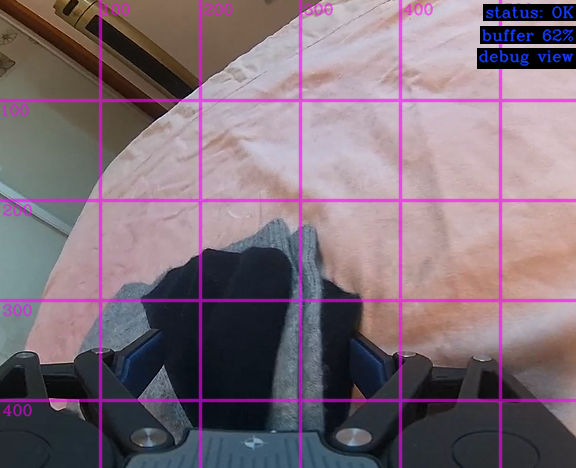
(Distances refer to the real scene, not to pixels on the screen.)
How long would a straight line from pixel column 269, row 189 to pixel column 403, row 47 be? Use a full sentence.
The distance of pixel column 269, row 189 from pixel column 403, row 47 is about 151mm.
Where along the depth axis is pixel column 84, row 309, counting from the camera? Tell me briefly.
The depth of pixel column 84, row 309 is 388mm.
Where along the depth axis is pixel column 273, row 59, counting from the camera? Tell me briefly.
Pixel column 273, row 59 sits 400mm from the camera.
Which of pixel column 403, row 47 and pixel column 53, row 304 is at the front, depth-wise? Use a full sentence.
Weighing pixel column 403, row 47 against pixel column 53, row 304 for camera distance, the nearer is pixel column 403, row 47.
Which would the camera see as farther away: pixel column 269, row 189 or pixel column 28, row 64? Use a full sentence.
From the camera's viewpoint, the farther of pixel column 269, row 189 and pixel column 28, row 64 is pixel column 28, row 64.
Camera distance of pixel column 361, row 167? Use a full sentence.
The estimated depth of pixel column 361, row 167 from the camera is 193mm.
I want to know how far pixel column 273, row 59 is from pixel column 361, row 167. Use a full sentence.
The vector from pixel column 273, row 59 to pixel column 361, row 167 has a length of 281mm.
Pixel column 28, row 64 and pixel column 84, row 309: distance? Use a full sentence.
The distance from pixel column 28, row 64 to pixel column 84, row 309 is 1228mm.
